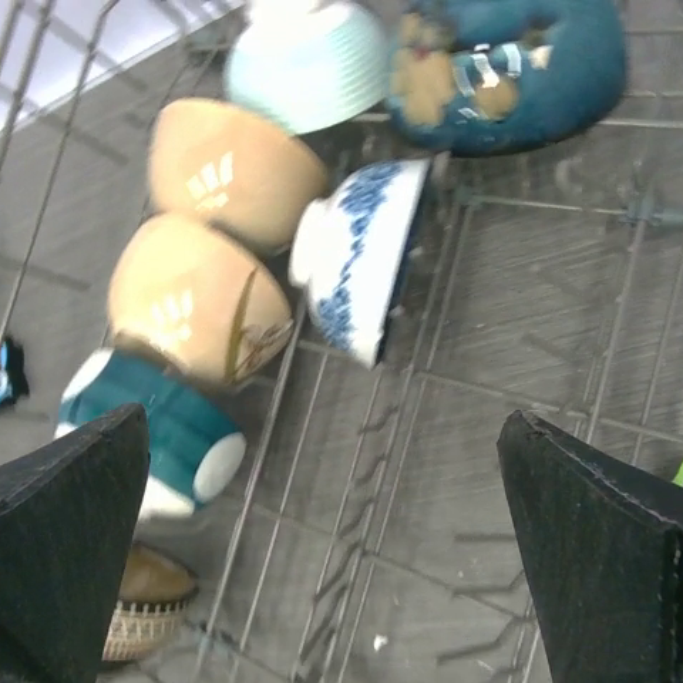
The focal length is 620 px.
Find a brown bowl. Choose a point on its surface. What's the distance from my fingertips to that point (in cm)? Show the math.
Where the fingertips would meet: at (322, 424), depth: about 14.9 cm
Brown bowl: at (239, 177), depth: about 34.7 cm
Forward = object depth - fingertip depth = 34.7 - 14.9 = 19.8 cm
Right of the fingertips: about -5.1 cm
Down from the fingertips: about -11.5 cm
Straight-line distance = sqrt(forward^2 + right^2 + down^2) = sqrt(19.8^2 + (-5.1)^2 + (-11.5)^2) = 23.5 cm
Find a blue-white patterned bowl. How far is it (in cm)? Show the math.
Location: (357, 224)
Edge pixels: (328, 340), (371, 165)
Apparent size = sqrt((371 - 328)^2 + (340 - 165)^2) = 180 px
True size: about 9.2 cm
Depth = focal length * true size / apparent size = 620 * 9.2 / 180 = 31.7 cm
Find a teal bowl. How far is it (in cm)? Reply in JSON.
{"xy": [306, 63], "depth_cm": 34.3}
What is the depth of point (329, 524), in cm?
40.5
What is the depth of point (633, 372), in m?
0.340
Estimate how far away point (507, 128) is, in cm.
27.7
